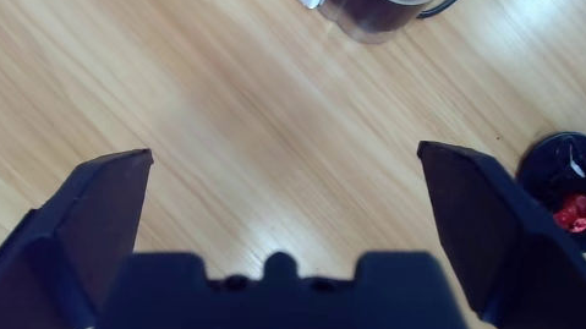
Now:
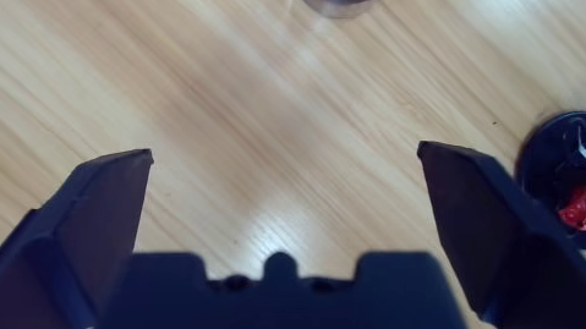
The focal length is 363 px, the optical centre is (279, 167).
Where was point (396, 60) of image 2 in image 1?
[416, 81]
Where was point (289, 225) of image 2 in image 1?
[317, 218]
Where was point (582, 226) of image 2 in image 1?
[573, 228]
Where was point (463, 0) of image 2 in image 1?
[472, 34]
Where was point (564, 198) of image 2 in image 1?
[557, 204]
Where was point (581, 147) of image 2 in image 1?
[572, 162]
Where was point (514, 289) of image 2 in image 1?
on the gripper
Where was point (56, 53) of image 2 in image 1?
[132, 58]
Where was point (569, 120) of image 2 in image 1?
[562, 138]
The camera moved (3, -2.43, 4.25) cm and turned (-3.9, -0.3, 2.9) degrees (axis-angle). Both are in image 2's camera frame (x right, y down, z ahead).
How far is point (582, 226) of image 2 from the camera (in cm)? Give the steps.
Same point in image 1: (573, 228)
Lens distortion: small
Corrected for the turn = (573, 228) rotated by (3.9, 0.3, -2.9) degrees = (576, 188)
Shift in y = 188 - 226 = -38 px
Pixels from centre = 188 - 167 = 21 px
Depth = (focal length * move down - pixels from centre * move ahead) / shift = (363 * (-2.43) - 21 * 4.25) / (-38) = (-882.09 - 89.25) / (-38) = -971.34 / (-38) = 25.6 cm
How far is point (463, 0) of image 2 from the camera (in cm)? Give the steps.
Same point in image 1: (472, 34)
Lens distortion: small
Corrected for the turn = (472, 34) rotated by (3.9, 0.3, -2.9) degrees = (472, -5)
Shift in x = 472 - 463 = 9 px, too small to triangulate
Estimated depth ~ 28.6 cm
